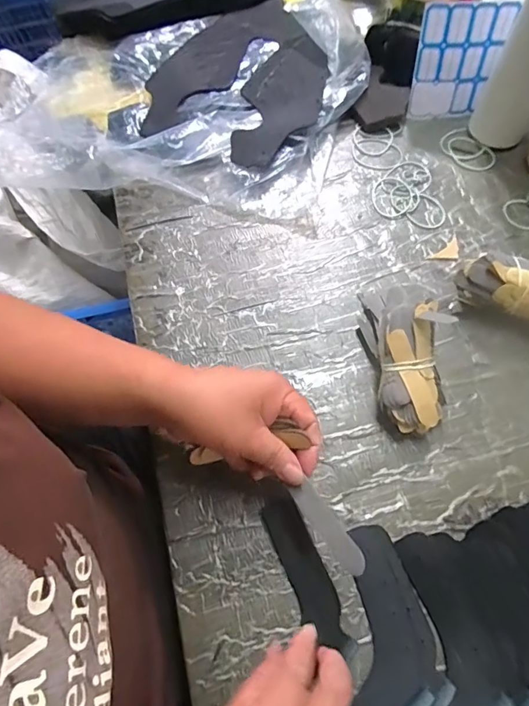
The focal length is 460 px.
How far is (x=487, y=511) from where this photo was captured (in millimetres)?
369

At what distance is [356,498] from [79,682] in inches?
8.68

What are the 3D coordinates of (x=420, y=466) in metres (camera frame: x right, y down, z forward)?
(0.130, 0.093, 0.386)

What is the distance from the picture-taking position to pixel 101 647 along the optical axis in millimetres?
263

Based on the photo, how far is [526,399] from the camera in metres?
0.406

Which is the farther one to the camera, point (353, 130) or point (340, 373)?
point (353, 130)

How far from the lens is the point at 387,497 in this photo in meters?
0.376

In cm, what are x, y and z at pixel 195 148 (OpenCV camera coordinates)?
(-7.7, -23.2, 50.0)

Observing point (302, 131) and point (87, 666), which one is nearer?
point (87, 666)

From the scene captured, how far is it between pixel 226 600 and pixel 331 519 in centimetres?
10.4

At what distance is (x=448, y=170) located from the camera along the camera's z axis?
0.512 m

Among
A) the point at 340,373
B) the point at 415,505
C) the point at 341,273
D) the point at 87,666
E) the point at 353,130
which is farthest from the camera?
the point at 353,130

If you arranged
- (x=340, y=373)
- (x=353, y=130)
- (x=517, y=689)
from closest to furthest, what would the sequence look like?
(x=517, y=689)
(x=340, y=373)
(x=353, y=130)

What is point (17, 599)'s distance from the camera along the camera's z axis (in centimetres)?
22.1

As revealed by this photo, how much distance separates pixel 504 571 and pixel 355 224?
1.117ft

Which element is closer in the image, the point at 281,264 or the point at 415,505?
the point at 415,505

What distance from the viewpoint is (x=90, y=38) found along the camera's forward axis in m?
0.605

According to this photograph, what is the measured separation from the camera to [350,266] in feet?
1.529

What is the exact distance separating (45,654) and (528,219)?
21.45 inches

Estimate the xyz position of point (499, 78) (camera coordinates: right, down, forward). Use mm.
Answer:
(249, -292, 463)

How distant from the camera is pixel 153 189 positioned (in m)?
0.513

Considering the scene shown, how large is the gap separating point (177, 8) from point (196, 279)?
39.7 centimetres

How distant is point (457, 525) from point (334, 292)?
0.753ft
